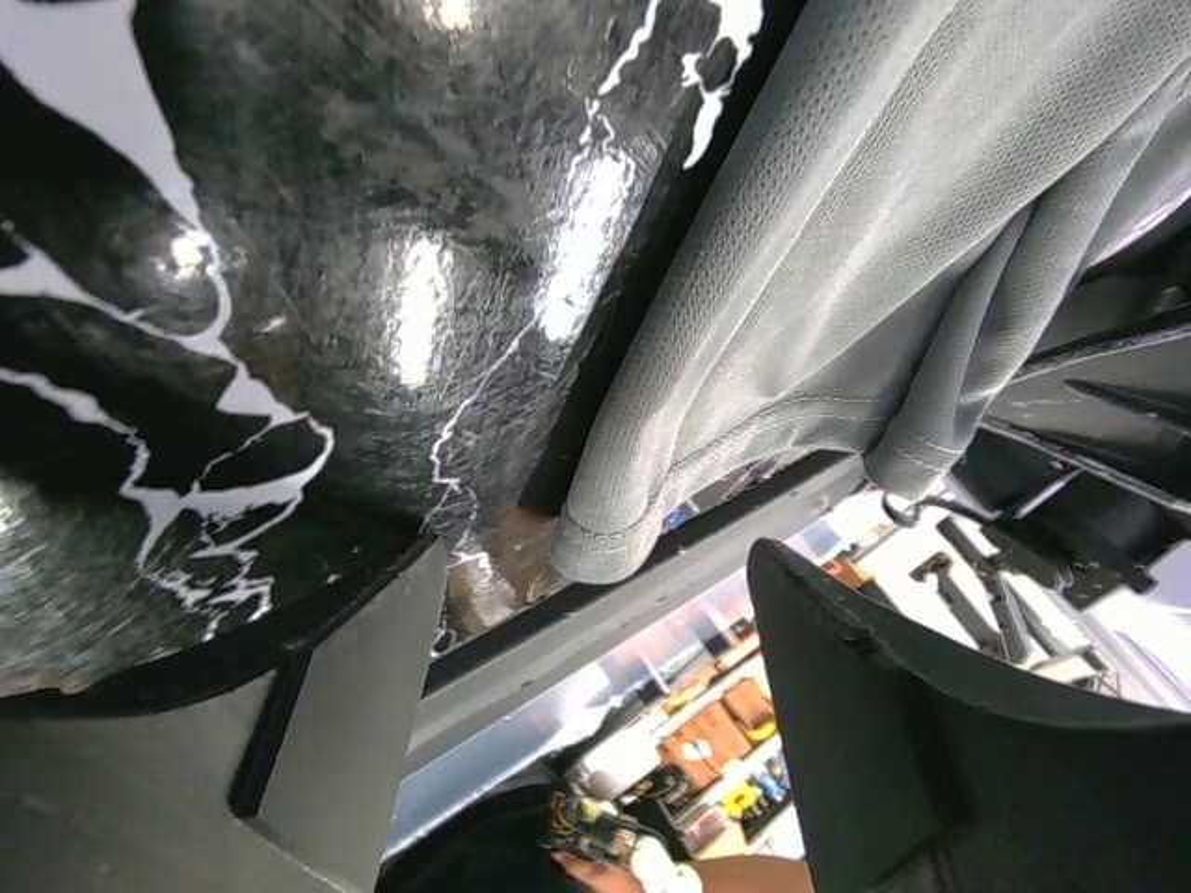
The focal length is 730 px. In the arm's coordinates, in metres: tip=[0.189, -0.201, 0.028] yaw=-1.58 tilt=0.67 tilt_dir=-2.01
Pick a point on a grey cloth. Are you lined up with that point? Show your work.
Grey cloth: at (920, 185)
Where the gripper would land if lowered vertically: (534, 472)
Gap right in the image ≈ 0.100 m
Gap up in the image ≈ 0.028 m
Image right, in the arm's axes = (cos(yaw), sin(yaw)) = (cos(-1.58), sin(-1.58)) = (-0.009, -1.000)
Image up, in the arm's axes = (-sin(yaw), cos(yaw)) = (1.000, -0.009)
Move = gap right × image right + gap up × image up = 0.100 × (-0.009, -1.000) + 0.028 × (1.000, -0.009) = (0.027, -0.100) m
New position = tip + move = (0.189, -0.201) + (0.027, -0.100) = (0.216, -0.301) m
Distance to move = √(0.027² + (-0.100)²) = 0.104 m
Lined up (within 0.02 m)? 0.104 ≥ 0.02, so no
